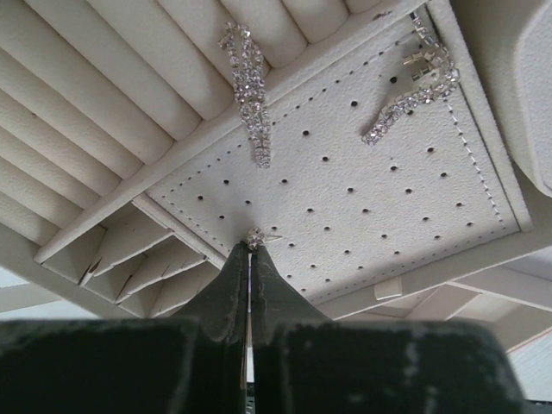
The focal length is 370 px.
What distance separates the surface at column 217, row 235 from the camera in centimetres? Round it. Reply in plain English.
15 cm.

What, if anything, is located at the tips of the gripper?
A small sparkling earring

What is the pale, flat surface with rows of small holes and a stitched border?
An earring holder panel

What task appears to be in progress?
The gripper appears to be placing jewelry in, or removing it from, a jewelry box.

How far into the scene is the tiny glittering stud at column 256, row 238, counting from the camera in centimetres? Round it. Reply in plain English.
The depth is 15 cm.

